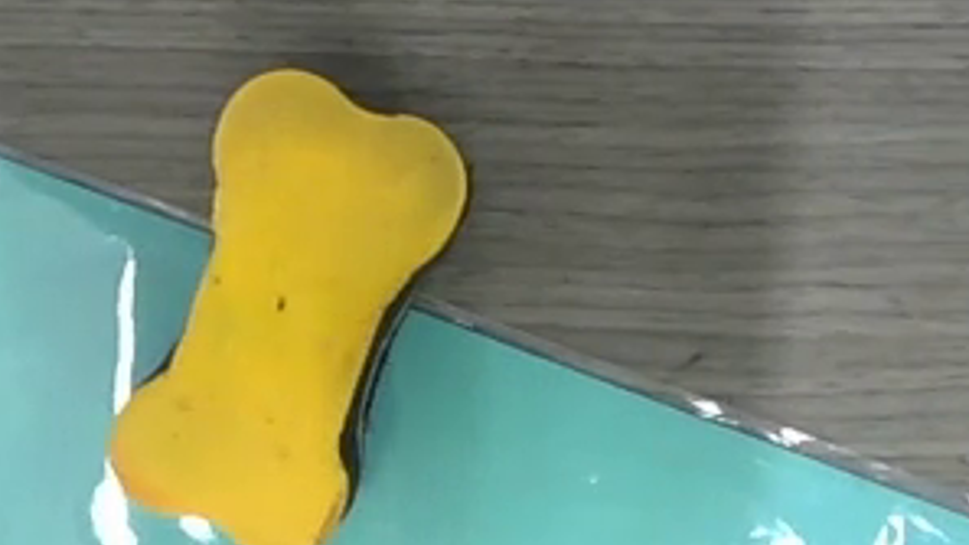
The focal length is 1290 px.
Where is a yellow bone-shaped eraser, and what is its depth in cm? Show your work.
Pixel: (337, 197)
Opposite edges: (202, 517), (365, 108)
Size in the image = √((365 - 202)² + (517 - 108)²) = 440 px
Actual size ≈ 6.8 cm
Depth = focal length × actual size / size in the image = 1290 × 6.8 / 440 = 19.9 cm
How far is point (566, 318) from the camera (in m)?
0.212
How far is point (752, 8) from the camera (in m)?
0.195
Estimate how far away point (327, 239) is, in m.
0.189
